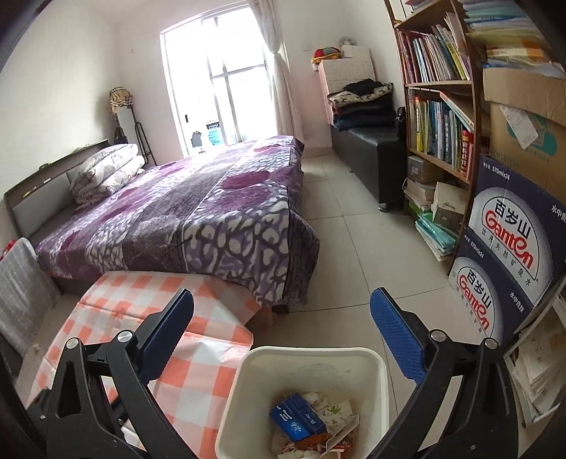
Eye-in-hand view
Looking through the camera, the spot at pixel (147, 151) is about 92 inches away.
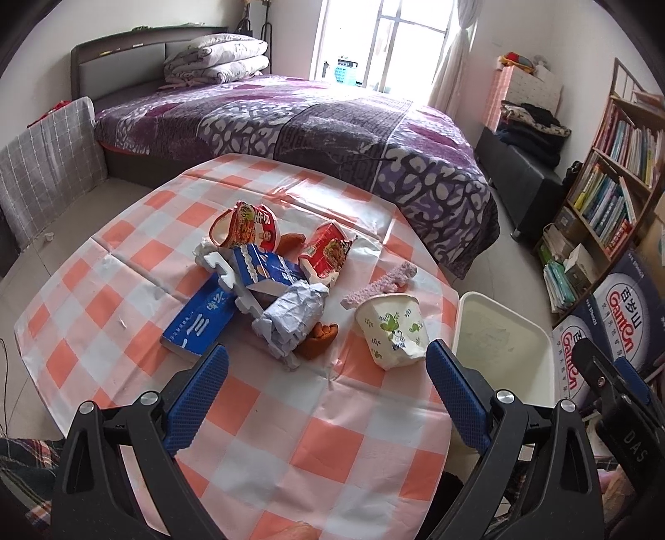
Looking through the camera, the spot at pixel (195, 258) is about 12 inches away.
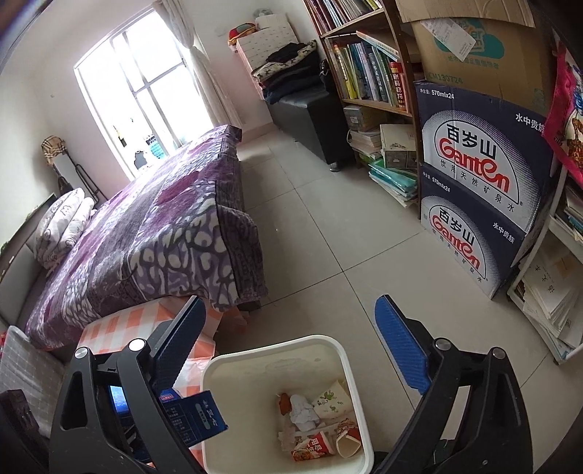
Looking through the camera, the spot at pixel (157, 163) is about 60 inches away.
